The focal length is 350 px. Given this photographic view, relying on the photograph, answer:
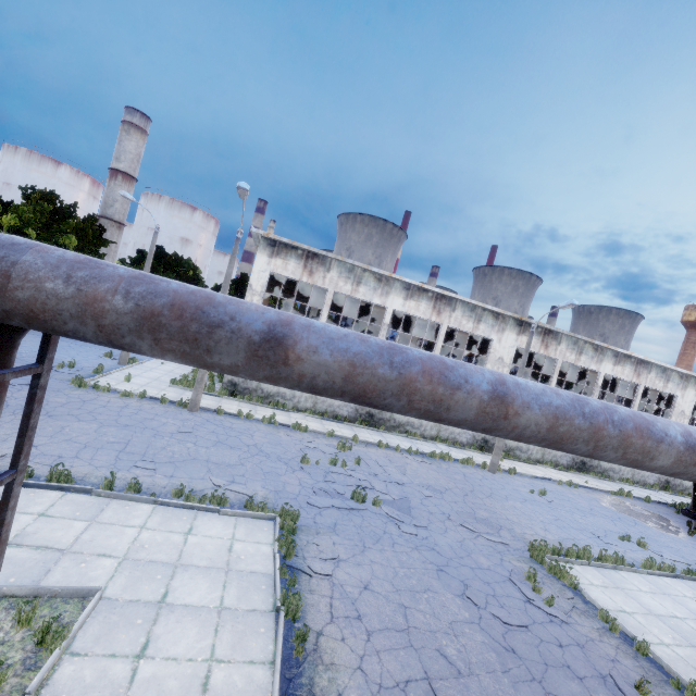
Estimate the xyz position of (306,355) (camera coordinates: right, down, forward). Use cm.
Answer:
(-30, 5, 250)

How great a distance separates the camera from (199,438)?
13.6 meters

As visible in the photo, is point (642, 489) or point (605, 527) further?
point (642, 489)

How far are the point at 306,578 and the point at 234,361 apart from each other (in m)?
7.22

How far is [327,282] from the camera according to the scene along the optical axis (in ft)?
71.8

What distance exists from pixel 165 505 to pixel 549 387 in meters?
9.33

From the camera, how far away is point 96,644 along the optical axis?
202 inches

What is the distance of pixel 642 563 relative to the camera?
42.5ft

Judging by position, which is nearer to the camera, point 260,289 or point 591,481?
point 260,289

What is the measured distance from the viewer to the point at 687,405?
29078 millimetres

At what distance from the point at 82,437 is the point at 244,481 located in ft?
17.6

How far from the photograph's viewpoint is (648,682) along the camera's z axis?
6875 millimetres

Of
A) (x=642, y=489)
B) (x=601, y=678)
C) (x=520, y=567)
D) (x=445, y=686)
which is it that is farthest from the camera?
(x=642, y=489)

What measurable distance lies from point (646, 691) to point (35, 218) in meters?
35.0

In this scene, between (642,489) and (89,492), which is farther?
(642,489)

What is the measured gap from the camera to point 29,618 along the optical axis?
507cm

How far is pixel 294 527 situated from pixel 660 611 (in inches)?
438

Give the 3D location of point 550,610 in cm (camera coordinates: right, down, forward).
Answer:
(515, 667, 884)

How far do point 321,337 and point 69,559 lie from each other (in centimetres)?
749

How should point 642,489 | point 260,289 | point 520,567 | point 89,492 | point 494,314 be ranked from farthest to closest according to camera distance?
point 642,489 → point 494,314 → point 260,289 → point 520,567 → point 89,492

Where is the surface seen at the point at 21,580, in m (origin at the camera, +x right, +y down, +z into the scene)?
(-5.45, 3.87, 5.80)

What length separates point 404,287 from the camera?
75.4 ft

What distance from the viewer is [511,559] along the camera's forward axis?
10930mm
